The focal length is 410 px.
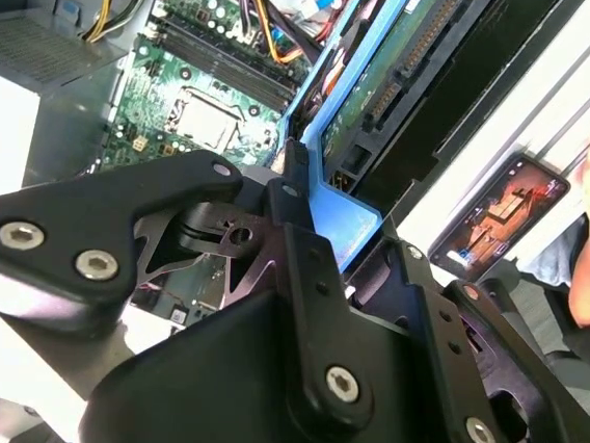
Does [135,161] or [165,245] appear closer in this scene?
[165,245]

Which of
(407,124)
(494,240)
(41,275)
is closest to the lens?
(41,275)

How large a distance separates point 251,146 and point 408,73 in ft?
1.081

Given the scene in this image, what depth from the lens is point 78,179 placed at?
0.081 metres

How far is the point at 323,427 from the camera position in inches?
2.36

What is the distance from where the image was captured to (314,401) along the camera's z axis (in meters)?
0.060

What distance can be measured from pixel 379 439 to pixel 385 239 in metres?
0.073

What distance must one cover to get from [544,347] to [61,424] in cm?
208.4

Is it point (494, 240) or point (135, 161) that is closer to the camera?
point (135, 161)

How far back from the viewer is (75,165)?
0.412m

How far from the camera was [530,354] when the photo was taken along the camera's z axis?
102 mm

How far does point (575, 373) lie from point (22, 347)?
981 millimetres

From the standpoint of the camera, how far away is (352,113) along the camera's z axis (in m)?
0.135

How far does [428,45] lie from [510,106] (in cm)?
36.1

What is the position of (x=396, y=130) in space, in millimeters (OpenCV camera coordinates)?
(31, -28, 125)

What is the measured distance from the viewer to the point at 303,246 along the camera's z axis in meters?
0.090

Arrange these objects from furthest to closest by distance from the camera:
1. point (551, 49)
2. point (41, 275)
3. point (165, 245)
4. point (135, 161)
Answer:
1. point (135, 161)
2. point (551, 49)
3. point (165, 245)
4. point (41, 275)

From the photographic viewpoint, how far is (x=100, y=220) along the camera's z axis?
75mm

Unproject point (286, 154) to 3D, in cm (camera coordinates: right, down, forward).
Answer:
(-0.3, -2.4, 14.8)

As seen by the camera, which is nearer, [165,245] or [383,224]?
[165,245]

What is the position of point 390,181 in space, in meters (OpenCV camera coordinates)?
(0.031, -0.013, 0.133)

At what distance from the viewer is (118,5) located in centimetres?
37.5
